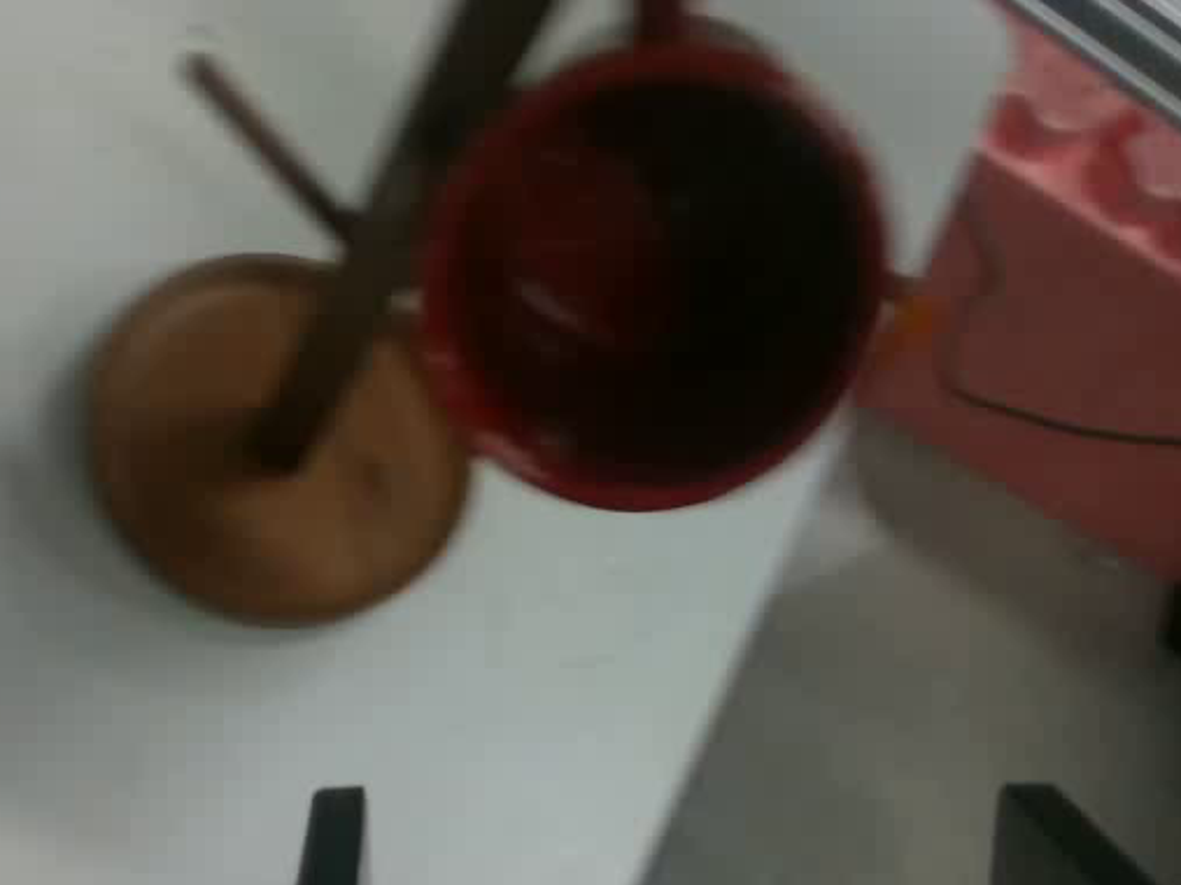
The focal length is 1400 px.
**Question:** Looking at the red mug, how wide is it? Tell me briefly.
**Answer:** The red mug: about 0.098 m.

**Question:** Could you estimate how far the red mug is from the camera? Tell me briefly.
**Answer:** Somewhere near 0.355 m.

